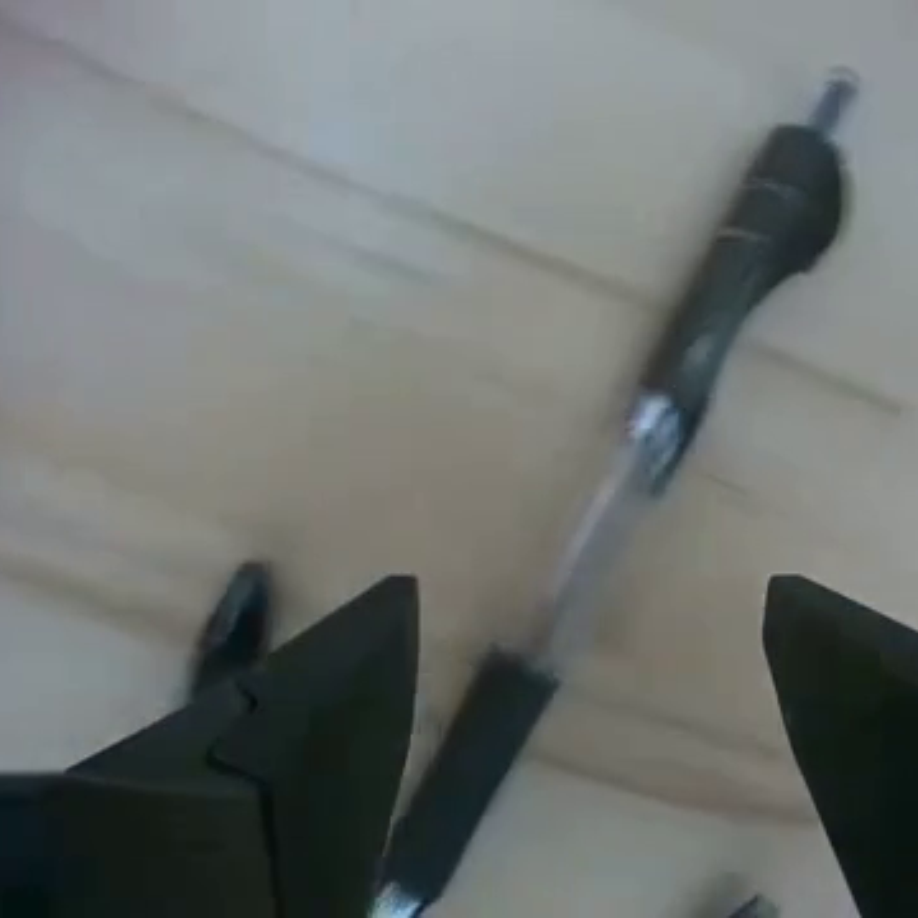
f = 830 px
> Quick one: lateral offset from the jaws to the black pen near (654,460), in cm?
Right: 0.9 centimeters
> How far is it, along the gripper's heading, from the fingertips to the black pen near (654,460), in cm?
1.7 centimeters
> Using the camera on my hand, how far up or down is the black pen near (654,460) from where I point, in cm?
Up: 1.4 centimeters
